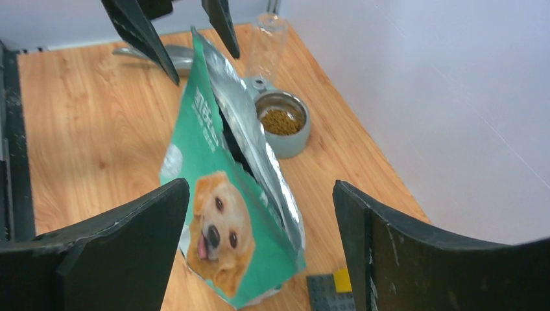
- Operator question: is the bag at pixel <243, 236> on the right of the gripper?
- no
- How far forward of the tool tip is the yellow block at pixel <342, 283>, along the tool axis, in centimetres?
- around 5.0 cm
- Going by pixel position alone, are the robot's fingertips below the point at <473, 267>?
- no
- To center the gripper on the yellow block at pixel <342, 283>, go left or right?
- right
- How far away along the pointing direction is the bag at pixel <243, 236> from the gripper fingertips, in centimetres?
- around 1.4 cm
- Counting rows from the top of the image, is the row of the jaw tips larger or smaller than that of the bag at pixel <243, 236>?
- smaller
